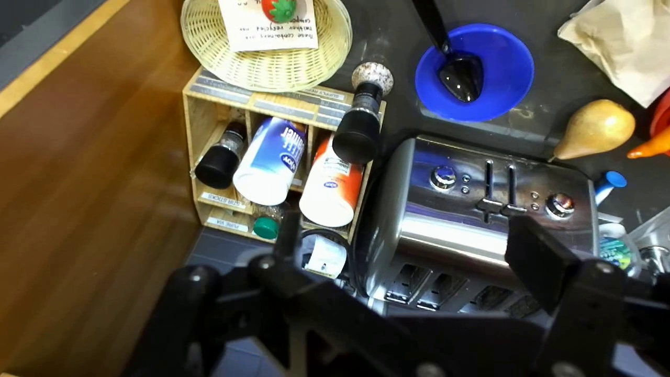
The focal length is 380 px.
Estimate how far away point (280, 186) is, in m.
0.523
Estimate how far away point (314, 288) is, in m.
0.096
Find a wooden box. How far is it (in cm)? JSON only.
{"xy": [257, 106], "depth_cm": 55.7}
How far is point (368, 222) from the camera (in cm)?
67.3
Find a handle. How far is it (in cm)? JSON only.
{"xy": [429, 16], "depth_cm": 42.1}
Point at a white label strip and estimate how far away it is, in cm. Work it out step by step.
Location: (229, 203)
Endpoints: (202, 194), (245, 206)
Span in the image = sqrt((245 - 202)**2 + (206 - 194)**2) = 45 px
Physical span ~ 8.2 cm
Distance = focal length * physical span / span in the image = 380 * 8.2 / 45 = 69.2 cm
